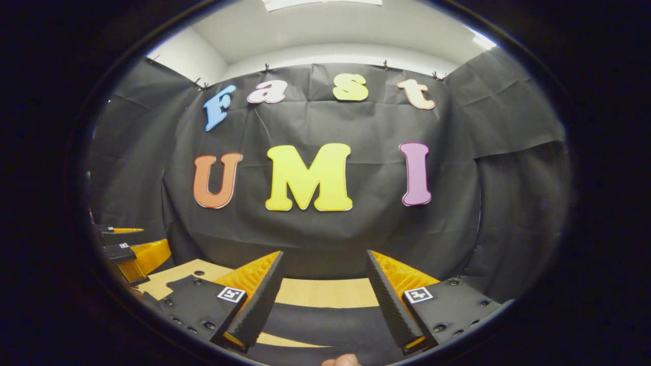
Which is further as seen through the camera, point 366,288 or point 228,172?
point 228,172

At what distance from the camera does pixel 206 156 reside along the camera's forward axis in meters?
0.59

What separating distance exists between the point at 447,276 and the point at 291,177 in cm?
99.2

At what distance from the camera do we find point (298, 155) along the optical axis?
664 mm

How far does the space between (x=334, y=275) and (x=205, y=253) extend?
0.61 meters

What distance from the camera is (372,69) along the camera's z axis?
0.77 m

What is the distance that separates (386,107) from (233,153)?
30.91 inches

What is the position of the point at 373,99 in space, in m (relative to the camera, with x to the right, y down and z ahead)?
(0.244, -0.521, 0.724)

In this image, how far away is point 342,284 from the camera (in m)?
0.56

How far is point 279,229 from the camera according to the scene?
623 mm

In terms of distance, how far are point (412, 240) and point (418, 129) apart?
600 mm

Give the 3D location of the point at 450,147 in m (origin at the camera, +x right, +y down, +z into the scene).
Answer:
(0.666, -0.240, 0.671)

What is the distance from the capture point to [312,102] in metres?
0.72

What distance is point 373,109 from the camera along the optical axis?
703 millimetres

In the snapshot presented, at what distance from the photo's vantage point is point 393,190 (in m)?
0.62

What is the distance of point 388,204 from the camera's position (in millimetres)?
609

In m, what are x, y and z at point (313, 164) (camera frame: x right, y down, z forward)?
(-0.055, -0.104, 0.654)

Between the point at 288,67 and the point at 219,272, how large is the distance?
1282 mm

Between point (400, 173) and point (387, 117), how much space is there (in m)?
0.33

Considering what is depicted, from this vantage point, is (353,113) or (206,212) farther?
(353,113)
